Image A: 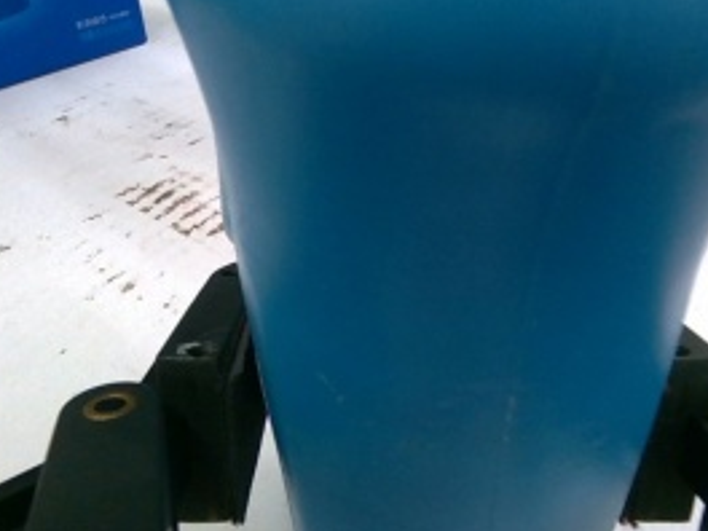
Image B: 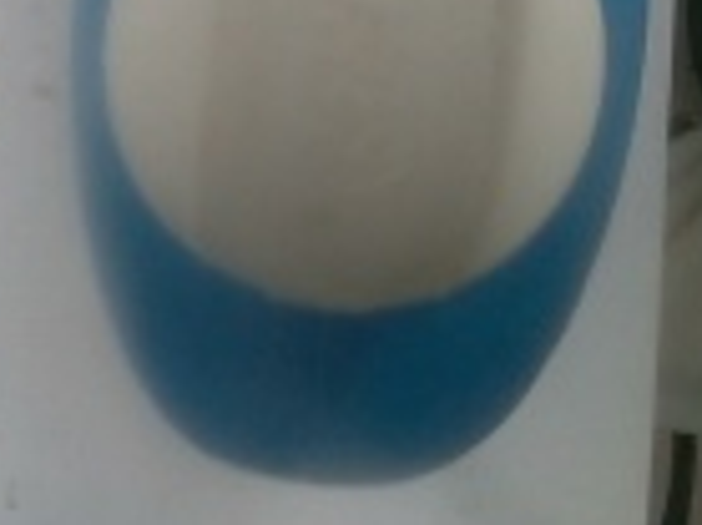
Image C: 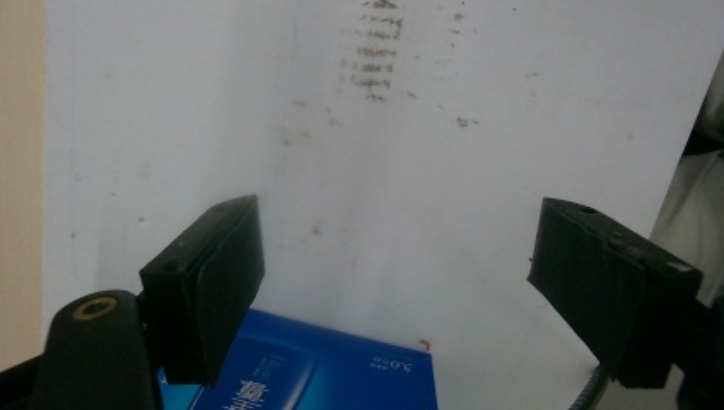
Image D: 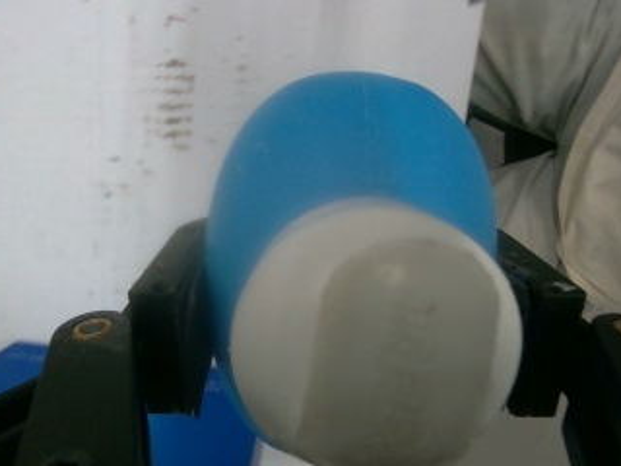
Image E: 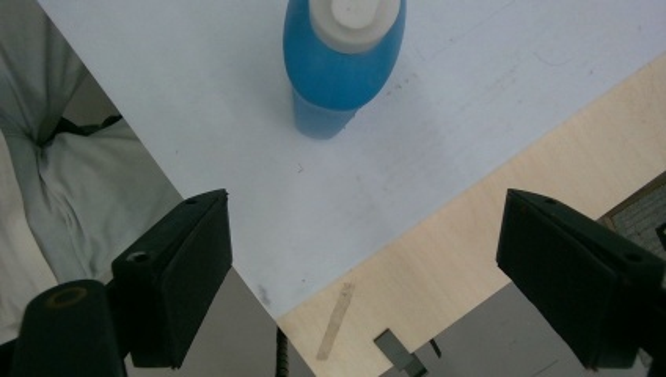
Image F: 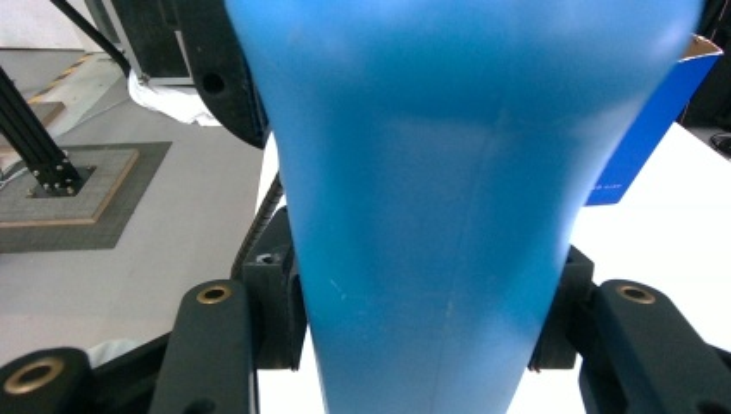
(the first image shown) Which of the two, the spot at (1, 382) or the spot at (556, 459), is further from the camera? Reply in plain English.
Ranking the spot at (1, 382) and the spot at (556, 459) by depth, the farther comes out as the spot at (1, 382).
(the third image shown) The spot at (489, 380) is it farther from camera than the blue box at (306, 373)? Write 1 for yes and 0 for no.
1
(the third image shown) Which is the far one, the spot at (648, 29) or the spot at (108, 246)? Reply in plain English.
Of the two, the spot at (648, 29) and the spot at (108, 246), the farther is the spot at (108, 246).
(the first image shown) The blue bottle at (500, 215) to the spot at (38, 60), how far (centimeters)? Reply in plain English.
Between the blue bottle at (500, 215) and the spot at (38, 60), the distance is 48.2 centimetres.
